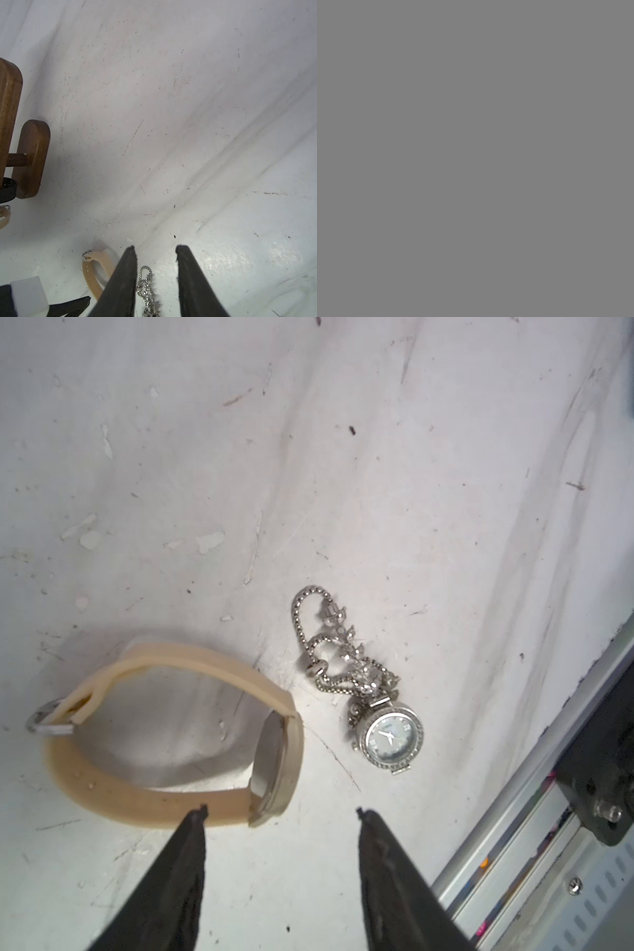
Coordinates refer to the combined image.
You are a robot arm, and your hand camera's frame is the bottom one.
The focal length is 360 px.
camera-to-tan-strapped watch at pixel (128, 791) distance (centimetres): 11.9
the tan-strapped watch at pixel (128, 791) left or right of hand: left
